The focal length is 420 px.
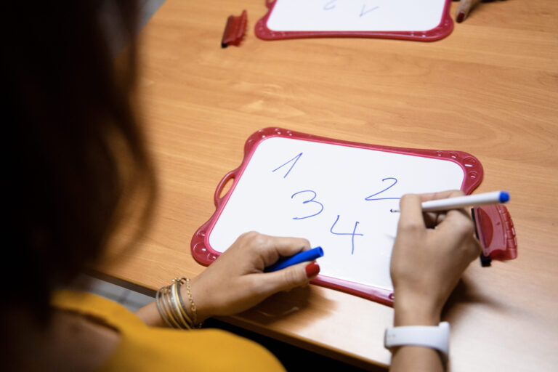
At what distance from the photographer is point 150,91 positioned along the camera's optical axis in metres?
0.81

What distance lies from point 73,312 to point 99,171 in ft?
0.55

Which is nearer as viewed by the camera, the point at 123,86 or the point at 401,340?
the point at 123,86

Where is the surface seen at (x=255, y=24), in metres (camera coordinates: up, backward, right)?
(0.34, -0.88, -0.05)

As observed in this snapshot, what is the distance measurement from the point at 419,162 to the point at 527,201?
0.14 metres

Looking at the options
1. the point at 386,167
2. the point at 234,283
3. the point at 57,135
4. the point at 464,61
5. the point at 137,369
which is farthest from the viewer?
the point at 464,61

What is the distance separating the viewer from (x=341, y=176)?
0.60m

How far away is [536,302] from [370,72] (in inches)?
17.4

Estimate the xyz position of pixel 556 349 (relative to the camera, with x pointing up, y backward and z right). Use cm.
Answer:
(-17, -43, 28)

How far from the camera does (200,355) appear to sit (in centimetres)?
40

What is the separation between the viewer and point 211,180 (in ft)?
2.13

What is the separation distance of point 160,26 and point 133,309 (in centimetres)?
76

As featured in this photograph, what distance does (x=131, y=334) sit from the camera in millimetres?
398

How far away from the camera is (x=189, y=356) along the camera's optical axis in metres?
0.40

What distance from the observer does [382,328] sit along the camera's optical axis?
0.47 meters

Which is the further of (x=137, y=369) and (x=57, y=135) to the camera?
(x=137, y=369)

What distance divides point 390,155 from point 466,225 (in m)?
0.18

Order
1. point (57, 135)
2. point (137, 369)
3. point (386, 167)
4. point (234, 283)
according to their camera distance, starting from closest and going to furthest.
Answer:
point (57, 135), point (137, 369), point (234, 283), point (386, 167)

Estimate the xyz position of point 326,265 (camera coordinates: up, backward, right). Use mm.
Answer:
(-99, -524, 59)

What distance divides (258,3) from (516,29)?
1.70 feet

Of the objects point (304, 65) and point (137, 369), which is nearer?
point (137, 369)

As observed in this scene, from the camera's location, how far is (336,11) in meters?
0.85

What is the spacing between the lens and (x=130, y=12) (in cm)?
29
